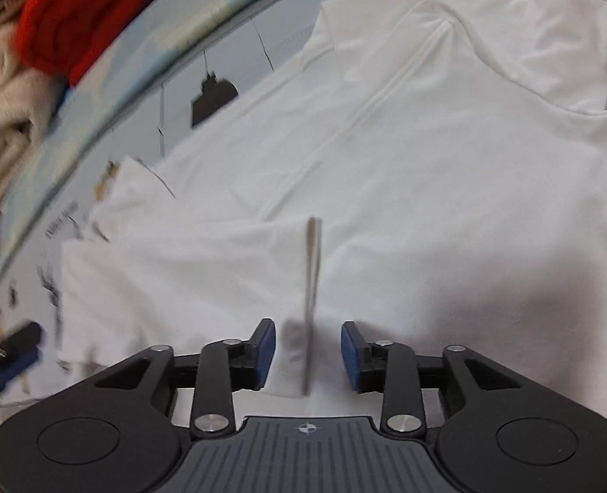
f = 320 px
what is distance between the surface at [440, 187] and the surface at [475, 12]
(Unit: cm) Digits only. 15.6
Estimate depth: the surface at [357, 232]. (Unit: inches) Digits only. 6.9
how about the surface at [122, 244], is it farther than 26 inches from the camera no
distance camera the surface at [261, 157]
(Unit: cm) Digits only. 23.1
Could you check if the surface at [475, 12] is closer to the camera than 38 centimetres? yes
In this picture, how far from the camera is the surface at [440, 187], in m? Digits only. 0.167
